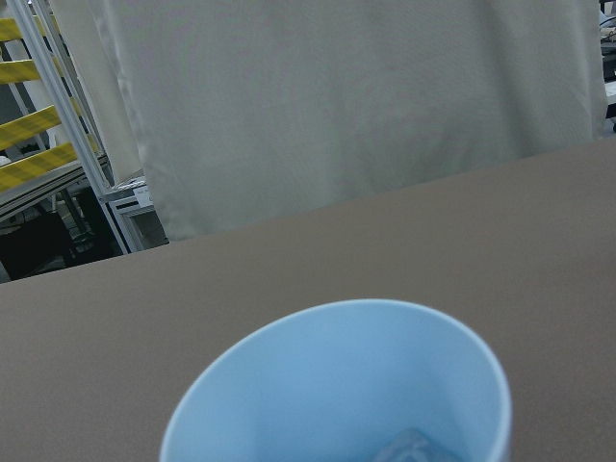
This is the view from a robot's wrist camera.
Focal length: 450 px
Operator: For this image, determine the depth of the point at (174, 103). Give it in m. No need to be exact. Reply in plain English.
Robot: I'd say 1.03 metres.
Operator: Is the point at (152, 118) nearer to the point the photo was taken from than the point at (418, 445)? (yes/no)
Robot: no
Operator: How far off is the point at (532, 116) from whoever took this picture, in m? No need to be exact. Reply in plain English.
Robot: Roughly 0.96 metres.
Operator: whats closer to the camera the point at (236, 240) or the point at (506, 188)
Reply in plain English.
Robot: It's the point at (506, 188).
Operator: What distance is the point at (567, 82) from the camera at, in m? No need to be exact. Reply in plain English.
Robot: About 0.93 metres.
